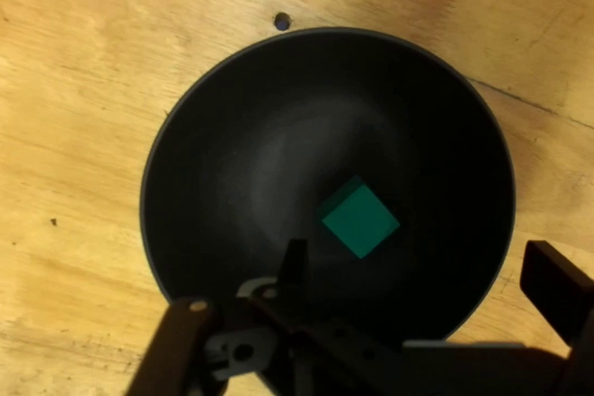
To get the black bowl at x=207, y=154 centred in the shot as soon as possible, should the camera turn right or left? left
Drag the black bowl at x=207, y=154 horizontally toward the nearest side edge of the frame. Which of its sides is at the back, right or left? right
